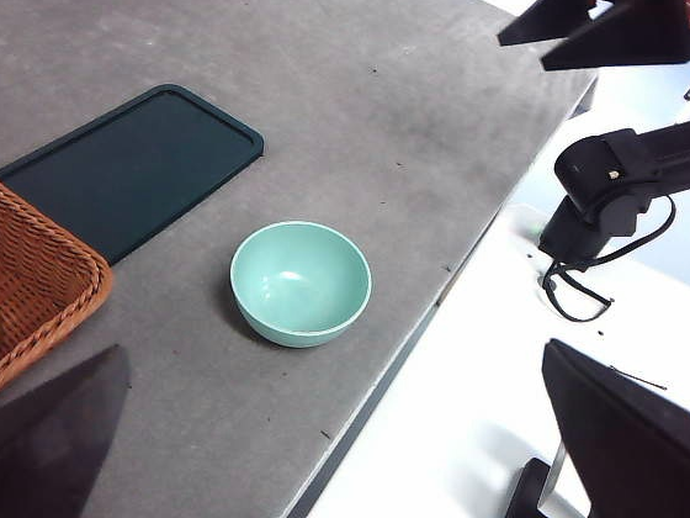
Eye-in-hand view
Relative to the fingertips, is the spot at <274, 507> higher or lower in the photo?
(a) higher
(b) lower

(b)

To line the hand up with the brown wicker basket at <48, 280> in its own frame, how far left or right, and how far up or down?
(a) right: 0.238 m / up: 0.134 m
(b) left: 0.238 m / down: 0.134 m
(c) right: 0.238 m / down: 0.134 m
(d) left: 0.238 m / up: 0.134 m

(b)

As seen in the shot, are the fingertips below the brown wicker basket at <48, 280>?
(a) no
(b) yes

(b)

